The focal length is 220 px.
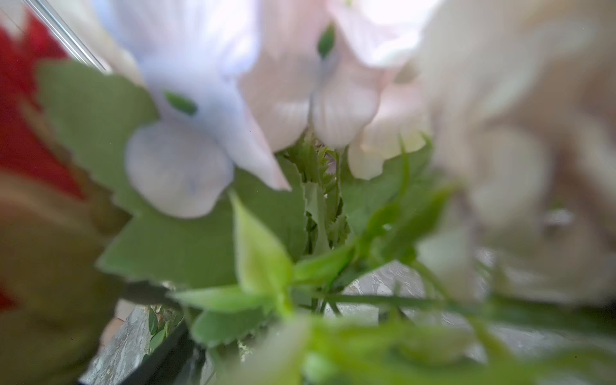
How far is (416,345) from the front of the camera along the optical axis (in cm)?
6.5

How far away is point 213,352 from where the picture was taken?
0.251 feet

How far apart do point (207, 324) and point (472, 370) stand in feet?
0.230

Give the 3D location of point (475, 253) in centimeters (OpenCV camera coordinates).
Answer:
(4.1, 1.4, 4.8)

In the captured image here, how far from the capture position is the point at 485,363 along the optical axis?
0.044m

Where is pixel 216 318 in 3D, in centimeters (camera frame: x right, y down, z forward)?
(-1.7, 2.7, 4.8)

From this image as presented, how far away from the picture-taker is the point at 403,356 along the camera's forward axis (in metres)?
0.064

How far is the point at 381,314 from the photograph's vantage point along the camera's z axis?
9.0cm

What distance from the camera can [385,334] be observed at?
47mm

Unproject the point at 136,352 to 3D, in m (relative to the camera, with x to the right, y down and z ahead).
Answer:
(-0.359, 0.355, 0.496)

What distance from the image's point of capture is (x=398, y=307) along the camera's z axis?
79 millimetres

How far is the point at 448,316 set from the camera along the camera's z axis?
5.2cm

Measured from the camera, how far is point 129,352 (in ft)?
1.674
